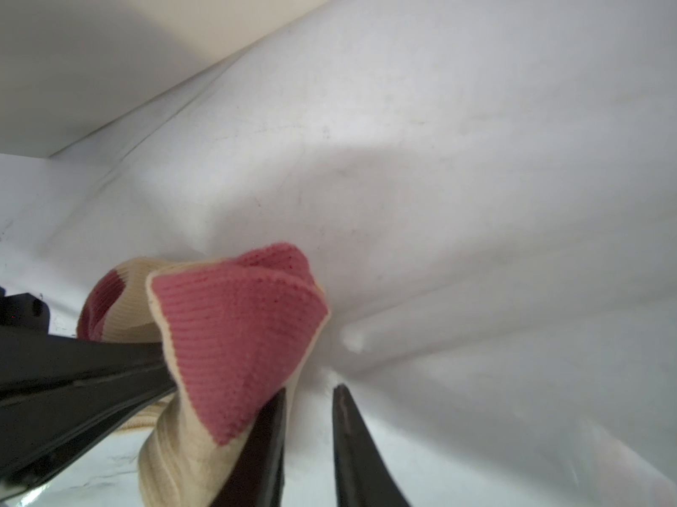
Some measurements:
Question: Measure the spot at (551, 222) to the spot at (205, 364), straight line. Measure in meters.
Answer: Roughly 0.103 m.

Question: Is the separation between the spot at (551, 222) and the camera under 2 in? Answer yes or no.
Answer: no

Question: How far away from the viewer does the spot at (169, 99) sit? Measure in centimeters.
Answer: About 11.9 cm from the camera.

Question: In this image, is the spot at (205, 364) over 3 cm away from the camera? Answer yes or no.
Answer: yes

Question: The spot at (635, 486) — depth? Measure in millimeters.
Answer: It's about 93 mm away.

